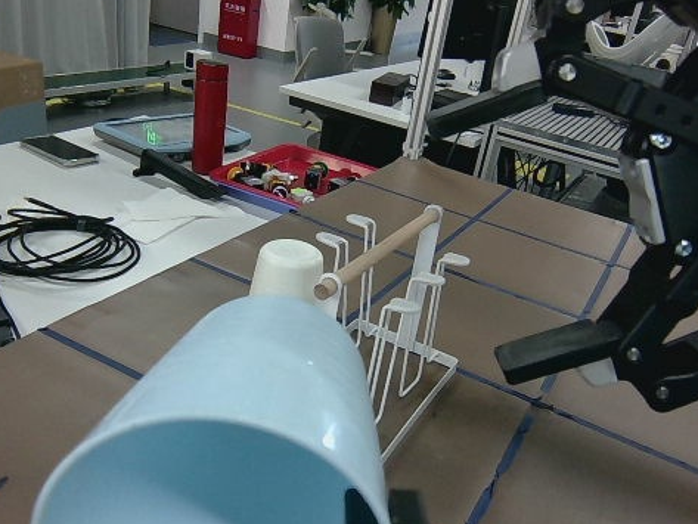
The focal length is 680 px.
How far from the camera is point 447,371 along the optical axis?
0.754 m

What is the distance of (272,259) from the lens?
59.2cm

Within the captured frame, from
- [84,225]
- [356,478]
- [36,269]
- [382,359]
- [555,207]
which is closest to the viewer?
[356,478]

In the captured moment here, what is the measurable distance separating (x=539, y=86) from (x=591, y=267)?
94.5cm

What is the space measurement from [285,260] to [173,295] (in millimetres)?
280

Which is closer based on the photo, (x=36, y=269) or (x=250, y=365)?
(x=250, y=365)

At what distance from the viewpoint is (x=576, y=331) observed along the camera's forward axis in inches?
9.95

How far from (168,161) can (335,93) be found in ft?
3.437

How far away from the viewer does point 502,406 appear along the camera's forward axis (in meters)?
0.724

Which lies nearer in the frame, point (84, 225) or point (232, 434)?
point (232, 434)

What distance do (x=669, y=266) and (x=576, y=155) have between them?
172.6 centimetres

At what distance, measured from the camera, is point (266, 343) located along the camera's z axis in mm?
164

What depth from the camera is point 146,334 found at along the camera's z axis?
0.736 metres

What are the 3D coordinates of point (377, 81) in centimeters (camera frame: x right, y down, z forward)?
(8.9, -57.5, 221.3)

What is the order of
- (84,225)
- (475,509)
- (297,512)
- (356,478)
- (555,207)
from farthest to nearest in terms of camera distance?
1. (555,207)
2. (84,225)
3. (475,509)
4. (297,512)
5. (356,478)

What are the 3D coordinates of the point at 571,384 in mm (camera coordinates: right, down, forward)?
(255, 141, 784)

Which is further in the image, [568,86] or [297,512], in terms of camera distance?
[568,86]

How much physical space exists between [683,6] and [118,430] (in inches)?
7.90

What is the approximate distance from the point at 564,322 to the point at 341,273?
0.478 m

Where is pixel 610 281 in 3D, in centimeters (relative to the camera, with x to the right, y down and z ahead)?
(40.3, 3.0, 106.1)

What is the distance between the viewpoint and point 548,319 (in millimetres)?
918

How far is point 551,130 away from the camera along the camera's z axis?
1.942 meters

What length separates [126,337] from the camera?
28.63 inches
